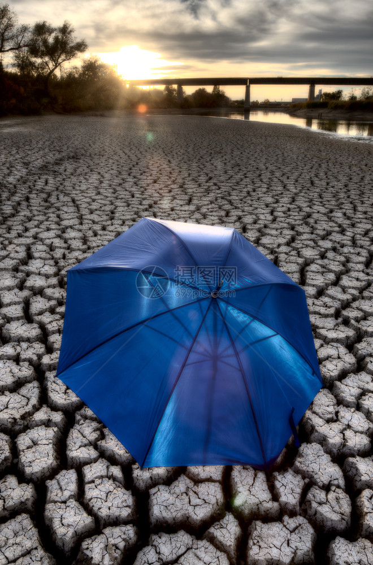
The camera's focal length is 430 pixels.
How much distance separates the camera from the umbrella rib at pixel 244,383? Answer in a sentence.
The photo places the umbrella rib at pixel 244,383 at a depth of 1.46 metres.
what is the distance from camera to point 62,432 minus the distance to point 252,426
Answer in a sentence.
Point 62,432 sits deeper in the scene than point 252,426, by 0.44 metres.
need distance the blue umbrella at pixel 188,346 to the umbrella rib at pixel 244,383
Reply in plain English.
Straight-line distance, the blue umbrella at pixel 188,346 to the umbrella rib at pixel 244,383: 0.23 metres.
distance from camera to the blue umbrella? Answer in a sentence.
In this image, the depth of the blue umbrella is roughly 1.45 metres.
When you look at this photo, can you tell me which of the two, point 371,485 or point 203,306, is positioned farther away from the camera that took it? Answer in a sentence.
As for point 371,485 and point 203,306, the farther away is point 371,485.
